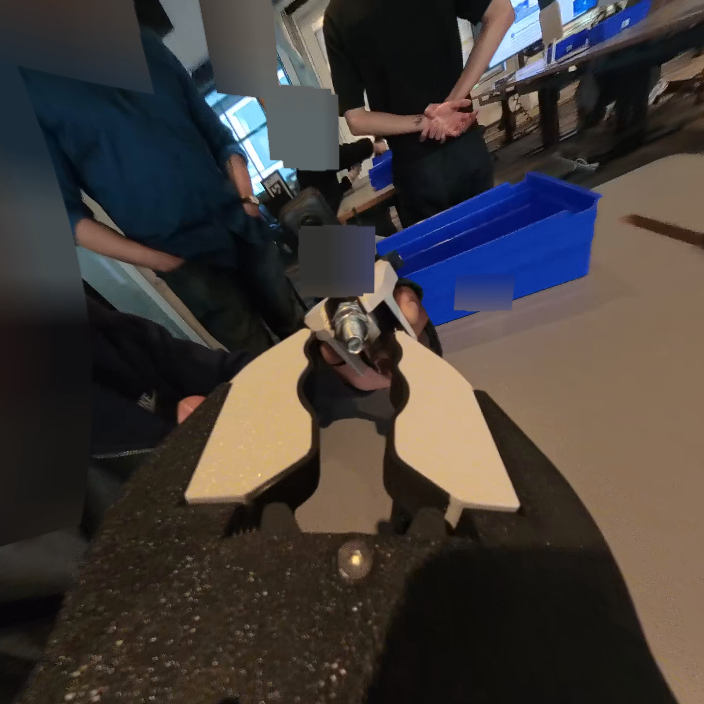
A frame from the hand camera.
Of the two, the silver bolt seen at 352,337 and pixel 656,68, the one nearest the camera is the silver bolt seen at 352,337.
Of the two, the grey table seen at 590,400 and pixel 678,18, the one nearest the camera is the grey table seen at 590,400.
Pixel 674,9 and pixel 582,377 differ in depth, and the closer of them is pixel 582,377.
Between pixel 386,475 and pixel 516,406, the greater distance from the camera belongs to pixel 516,406.
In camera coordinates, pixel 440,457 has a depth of 72 millimeters.
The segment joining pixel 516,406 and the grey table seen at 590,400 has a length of 60 millimeters.
